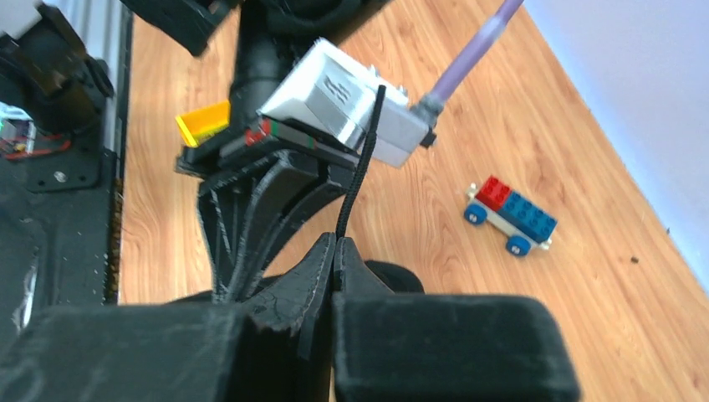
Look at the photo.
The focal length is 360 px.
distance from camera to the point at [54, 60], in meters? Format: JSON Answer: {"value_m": 0.344}
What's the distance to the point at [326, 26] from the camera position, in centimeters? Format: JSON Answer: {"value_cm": 19.4}
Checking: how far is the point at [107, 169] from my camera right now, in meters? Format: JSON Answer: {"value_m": 0.421}
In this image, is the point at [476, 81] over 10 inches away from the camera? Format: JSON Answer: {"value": true}
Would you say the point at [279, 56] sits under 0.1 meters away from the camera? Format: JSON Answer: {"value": false}
